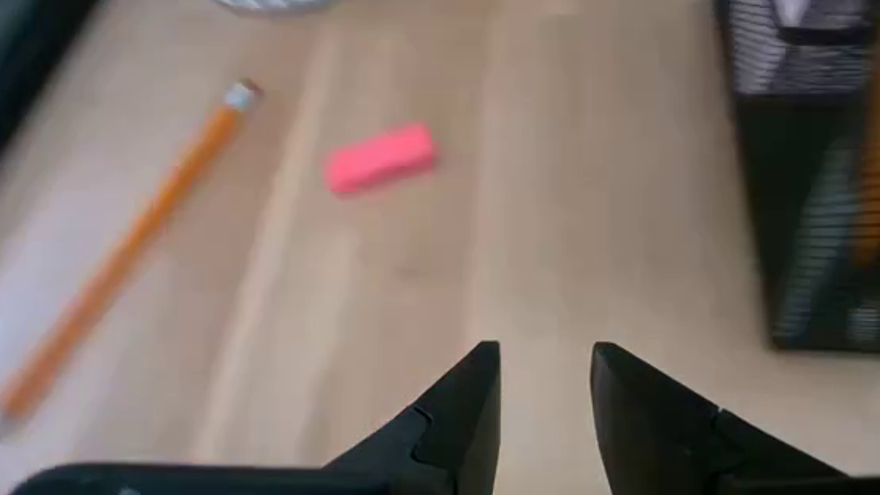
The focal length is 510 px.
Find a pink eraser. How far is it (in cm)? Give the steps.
Position in the image: (378, 157)
Edge pixels: (325, 177), (436, 142)
Size in the image = sqrt((436 - 325)^2 + (177 - 142)^2) = 116 px
Real size ≈ 5.3 cm
Distance = focal length * real size / size in the image = 510 * 5.3 / 116 = 23.3 cm
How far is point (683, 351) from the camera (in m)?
0.19
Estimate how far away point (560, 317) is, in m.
0.20
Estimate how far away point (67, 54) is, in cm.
28.9
